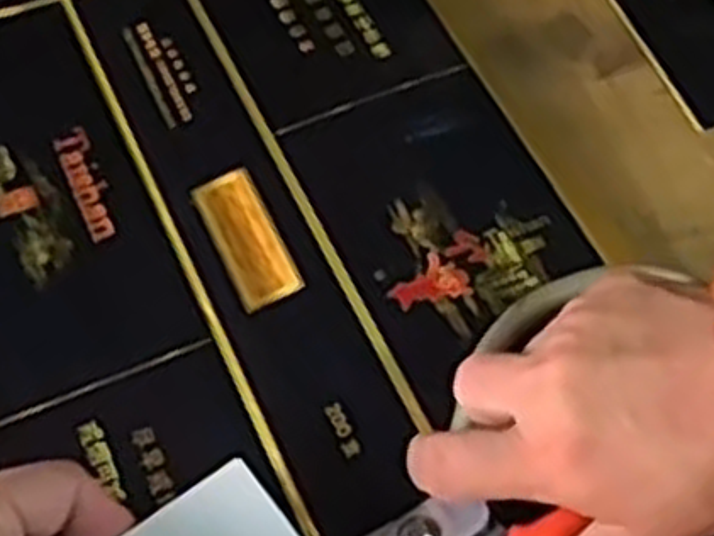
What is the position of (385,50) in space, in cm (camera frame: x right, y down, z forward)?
(1.2, -8.7, 48.3)

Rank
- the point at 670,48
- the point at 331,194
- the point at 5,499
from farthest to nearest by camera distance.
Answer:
the point at 670,48
the point at 331,194
the point at 5,499

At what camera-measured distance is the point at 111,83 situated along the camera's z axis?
486mm

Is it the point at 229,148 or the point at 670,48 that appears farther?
the point at 670,48

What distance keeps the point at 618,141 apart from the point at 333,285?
140 mm

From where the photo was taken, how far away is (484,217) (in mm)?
444

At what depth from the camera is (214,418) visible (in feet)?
1.357

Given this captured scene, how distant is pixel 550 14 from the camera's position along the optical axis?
1.728 ft

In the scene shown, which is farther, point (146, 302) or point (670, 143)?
point (670, 143)

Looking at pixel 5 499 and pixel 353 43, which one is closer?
pixel 5 499

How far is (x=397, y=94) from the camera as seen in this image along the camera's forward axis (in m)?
0.470

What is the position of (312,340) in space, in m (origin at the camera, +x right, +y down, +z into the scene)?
(-0.015, 0.025, 0.425)

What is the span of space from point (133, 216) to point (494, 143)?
0.453 feet

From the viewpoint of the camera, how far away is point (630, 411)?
33.1 centimetres

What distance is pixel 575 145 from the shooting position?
0.492m

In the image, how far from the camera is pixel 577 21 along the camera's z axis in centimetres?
52.5

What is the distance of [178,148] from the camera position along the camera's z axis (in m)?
0.468

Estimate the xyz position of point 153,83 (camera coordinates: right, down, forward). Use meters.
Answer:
(-0.081, -0.073, 0.484)

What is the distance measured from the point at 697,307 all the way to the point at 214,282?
0.175m

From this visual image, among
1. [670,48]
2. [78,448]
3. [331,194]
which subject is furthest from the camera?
[670,48]

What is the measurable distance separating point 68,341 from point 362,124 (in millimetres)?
134

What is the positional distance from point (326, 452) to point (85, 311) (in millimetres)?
101

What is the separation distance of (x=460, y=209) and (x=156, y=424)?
0.432 ft
